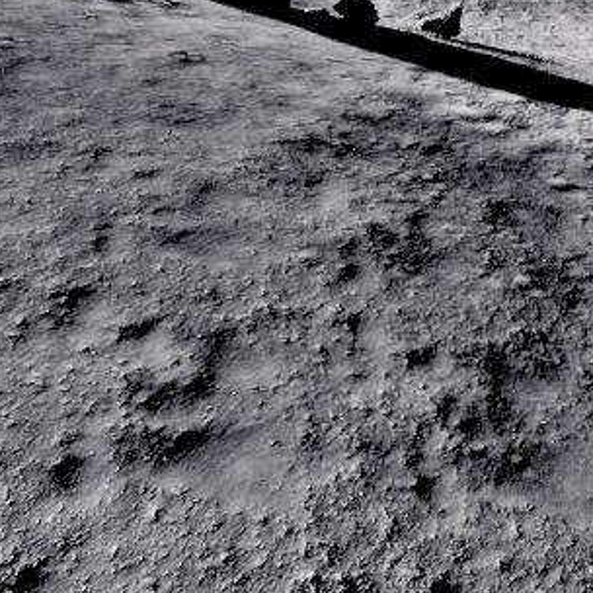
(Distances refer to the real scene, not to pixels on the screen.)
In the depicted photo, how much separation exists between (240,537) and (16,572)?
87.8 inches

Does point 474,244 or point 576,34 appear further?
point 576,34

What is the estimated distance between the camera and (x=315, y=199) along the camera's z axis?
12.1 m

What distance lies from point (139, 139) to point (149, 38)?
5.95 metres

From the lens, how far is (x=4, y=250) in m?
8.74

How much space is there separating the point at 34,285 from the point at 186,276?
7.36ft

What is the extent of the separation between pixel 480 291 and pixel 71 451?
24.1 ft

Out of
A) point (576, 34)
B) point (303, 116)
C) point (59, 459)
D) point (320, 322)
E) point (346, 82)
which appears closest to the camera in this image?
point (59, 459)

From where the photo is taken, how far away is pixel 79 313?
820 cm

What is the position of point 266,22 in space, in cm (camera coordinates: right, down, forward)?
(-118, -939, 2186)

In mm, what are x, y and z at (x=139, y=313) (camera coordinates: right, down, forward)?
(-2231, 237, 8513)

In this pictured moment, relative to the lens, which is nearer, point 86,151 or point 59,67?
point 86,151

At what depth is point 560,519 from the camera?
25.4ft

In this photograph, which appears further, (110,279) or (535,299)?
(535,299)

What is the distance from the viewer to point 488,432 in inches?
337

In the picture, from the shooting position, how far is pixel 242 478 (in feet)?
22.8

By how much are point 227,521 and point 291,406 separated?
1904 millimetres

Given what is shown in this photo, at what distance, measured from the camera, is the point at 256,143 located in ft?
43.5

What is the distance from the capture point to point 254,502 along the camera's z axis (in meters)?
6.75

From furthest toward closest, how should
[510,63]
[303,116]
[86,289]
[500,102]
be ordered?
[510,63]
[500,102]
[303,116]
[86,289]

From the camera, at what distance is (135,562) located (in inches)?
230

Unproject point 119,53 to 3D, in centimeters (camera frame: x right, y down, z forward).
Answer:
(-445, -602, 1524)

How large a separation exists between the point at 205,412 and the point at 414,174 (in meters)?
8.45
